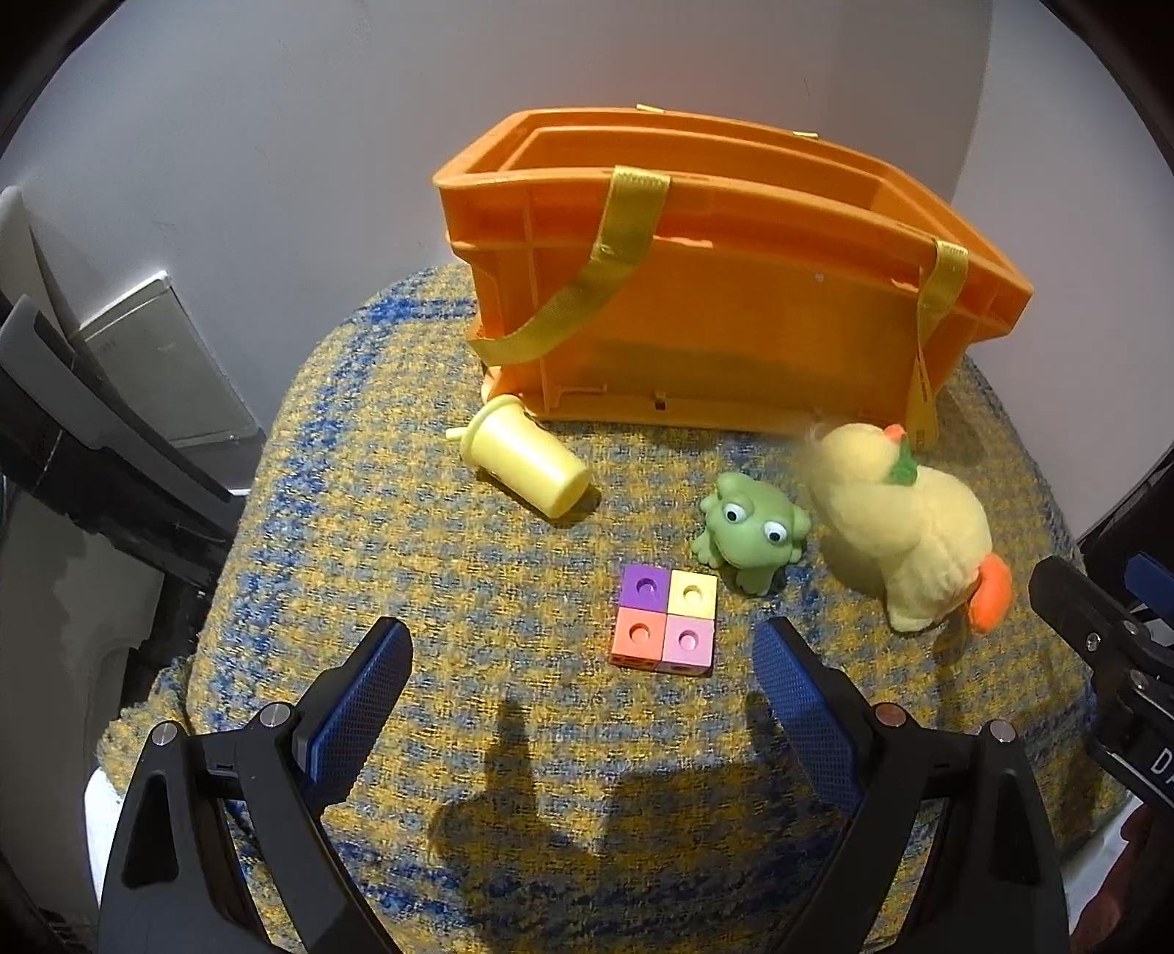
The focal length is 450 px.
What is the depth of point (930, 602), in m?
0.150
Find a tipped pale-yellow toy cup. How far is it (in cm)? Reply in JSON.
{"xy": [525, 467], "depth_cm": 20.2}
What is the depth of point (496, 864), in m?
0.127
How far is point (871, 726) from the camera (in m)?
0.064
